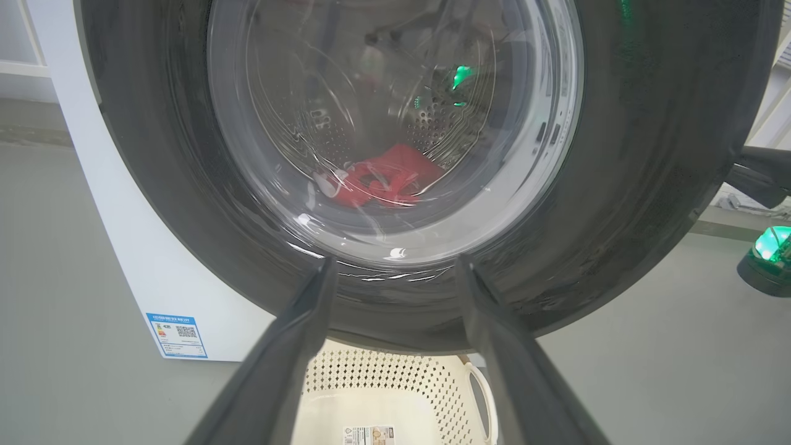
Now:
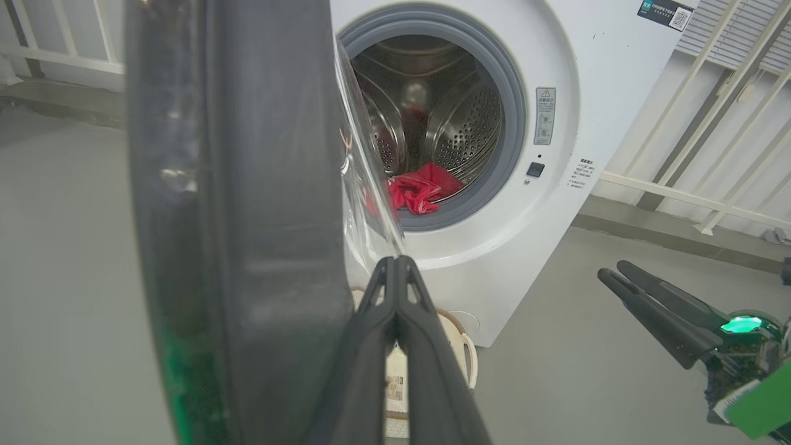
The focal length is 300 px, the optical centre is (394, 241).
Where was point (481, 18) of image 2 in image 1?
out of view
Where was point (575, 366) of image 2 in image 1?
[586, 368]
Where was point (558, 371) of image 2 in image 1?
[570, 378]
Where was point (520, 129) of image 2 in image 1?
[531, 73]
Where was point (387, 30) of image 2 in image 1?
out of view
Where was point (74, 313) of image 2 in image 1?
out of view
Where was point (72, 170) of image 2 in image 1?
out of view
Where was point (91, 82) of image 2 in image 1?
out of view
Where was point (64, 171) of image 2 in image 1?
out of view
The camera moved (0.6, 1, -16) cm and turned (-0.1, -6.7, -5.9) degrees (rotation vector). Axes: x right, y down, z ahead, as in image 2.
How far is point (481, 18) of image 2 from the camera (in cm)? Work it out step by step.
Match in image 1: out of view, so can't triangulate
Estimated depth ≈ 37.3 cm
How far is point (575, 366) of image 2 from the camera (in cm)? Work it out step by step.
Match in image 1: (586, 368)
Lens distortion: small
Without the rotation = (586, 368) rotated by (0.1, 6.7, 5.9) degrees = (624, 401)
Parallax in x = 624 - 575 = 49 px
Pixels from centre = 624 - 394 = 230 px
Depth = (focal length · move right - pixels from centre · move ahead) / parallax = (300 · 0.6 - 230 · (-16)) / 49 = (180 - (-3680)) / 49 = 3860 / 49 = 78.8 cm
